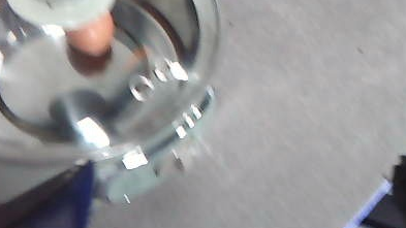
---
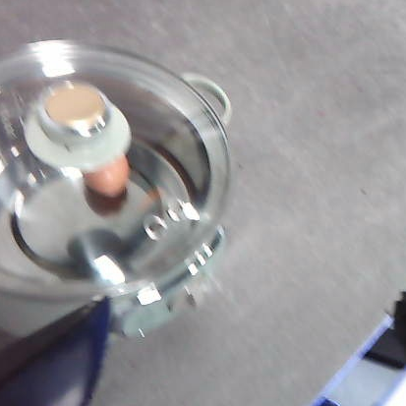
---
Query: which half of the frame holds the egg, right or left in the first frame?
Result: left
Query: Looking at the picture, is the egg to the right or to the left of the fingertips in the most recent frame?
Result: left
